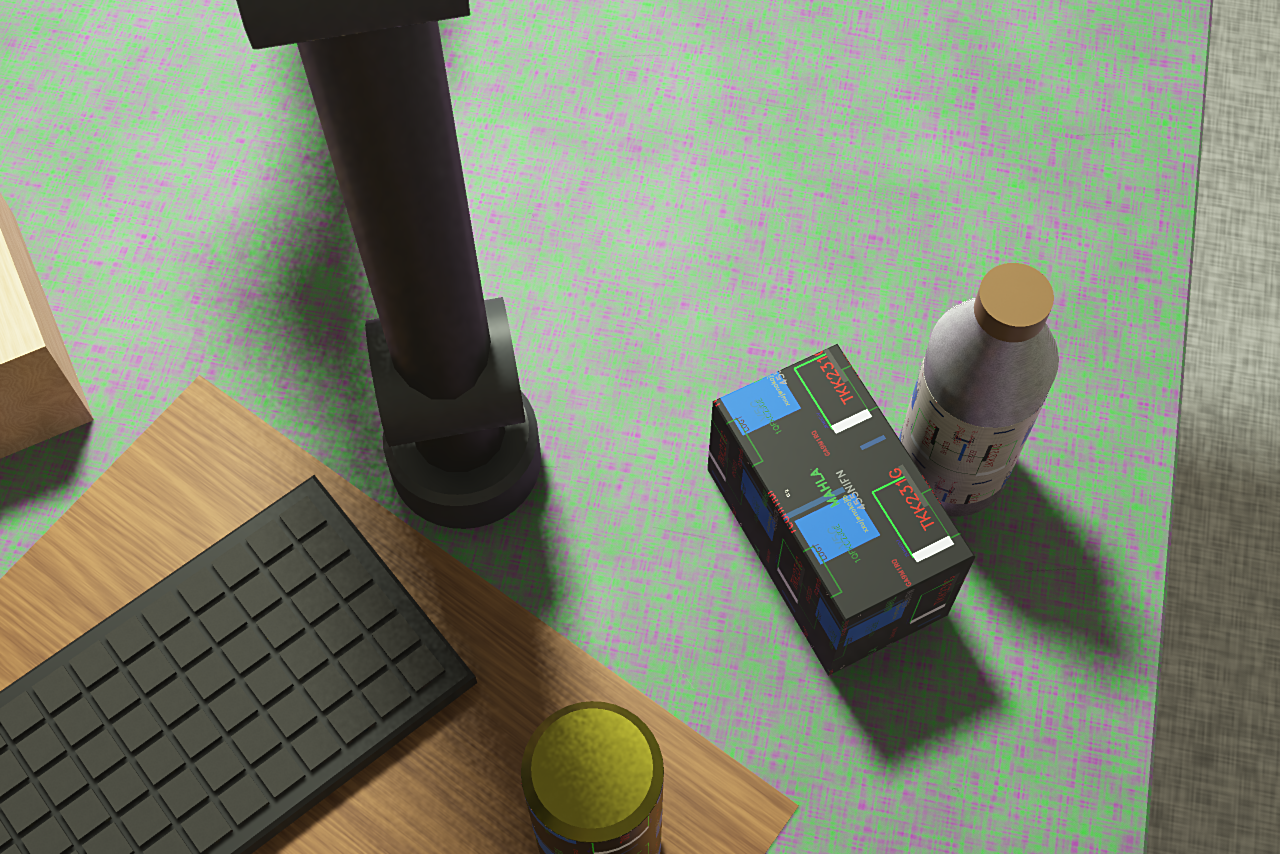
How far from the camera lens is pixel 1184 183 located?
89.2 centimetres

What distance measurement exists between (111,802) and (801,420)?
346mm

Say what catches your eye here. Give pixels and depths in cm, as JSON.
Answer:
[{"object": "can", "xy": [594, 782], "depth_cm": 61.3}]

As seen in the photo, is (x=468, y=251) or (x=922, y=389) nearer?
(x=468, y=251)

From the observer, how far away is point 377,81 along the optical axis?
0.493m

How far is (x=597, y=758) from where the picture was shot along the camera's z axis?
0.617 meters

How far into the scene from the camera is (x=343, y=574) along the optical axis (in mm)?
775

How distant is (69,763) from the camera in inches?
28.97

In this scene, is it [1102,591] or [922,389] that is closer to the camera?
[922,389]

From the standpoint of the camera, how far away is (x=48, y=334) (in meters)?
0.797

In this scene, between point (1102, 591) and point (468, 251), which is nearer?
point (468, 251)

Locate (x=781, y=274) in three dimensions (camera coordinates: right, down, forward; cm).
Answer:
(7.4, -7.9, 86.8)

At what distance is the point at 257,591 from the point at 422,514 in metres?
0.085

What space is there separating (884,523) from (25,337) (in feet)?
1.308

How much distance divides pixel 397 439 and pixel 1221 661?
1209 millimetres

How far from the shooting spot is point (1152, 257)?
2.860ft

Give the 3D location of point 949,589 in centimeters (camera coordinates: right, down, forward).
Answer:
(13.8, 7.2, 74.4)

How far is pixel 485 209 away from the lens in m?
0.886
